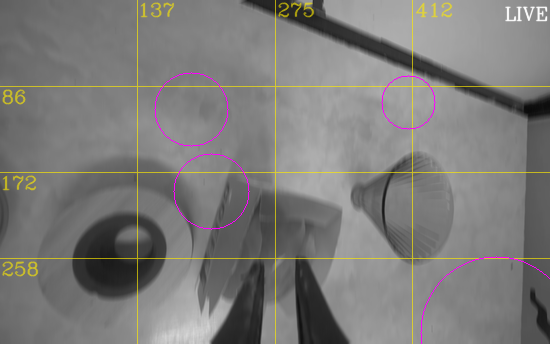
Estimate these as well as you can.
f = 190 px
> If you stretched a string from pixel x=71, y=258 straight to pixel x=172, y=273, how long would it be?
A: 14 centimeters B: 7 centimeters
B
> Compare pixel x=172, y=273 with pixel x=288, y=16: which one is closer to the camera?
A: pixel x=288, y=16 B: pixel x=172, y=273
B
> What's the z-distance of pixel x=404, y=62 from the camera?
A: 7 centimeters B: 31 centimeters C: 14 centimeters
B
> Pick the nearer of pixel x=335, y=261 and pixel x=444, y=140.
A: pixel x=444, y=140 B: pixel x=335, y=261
B
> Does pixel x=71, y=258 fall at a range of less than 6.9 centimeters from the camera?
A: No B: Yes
A
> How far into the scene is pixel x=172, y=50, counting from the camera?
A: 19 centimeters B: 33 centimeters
A
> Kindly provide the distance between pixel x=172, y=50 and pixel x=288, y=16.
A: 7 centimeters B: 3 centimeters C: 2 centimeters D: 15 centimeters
D
